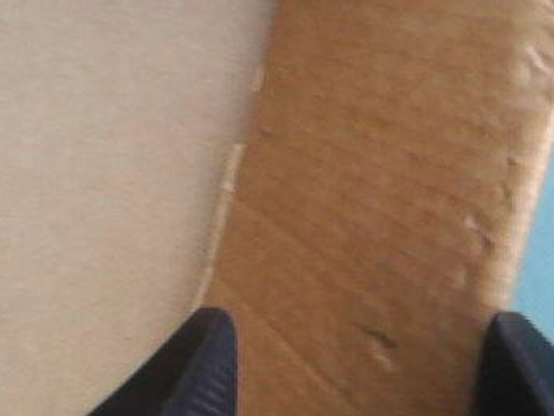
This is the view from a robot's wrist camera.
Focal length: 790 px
Which is further into the scene, the point at (508, 267) or the point at (111, 85)?
the point at (111, 85)

how far away is the point at (352, 37) from the camera in this shot
Use cm. A rough figure will do.
roughly 17 cm

The point at (447, 69) or the point at (103, 232), farther from camera?
the point at (103, 232)

Now find how far the point at (111, 85) is from the point at (352, 37). Use cm. A rough figure will do.
roughly 9 cm

camera to the point at (199, 130) distance pls
Use cm. A rough figure will do.
roughly 23 cm

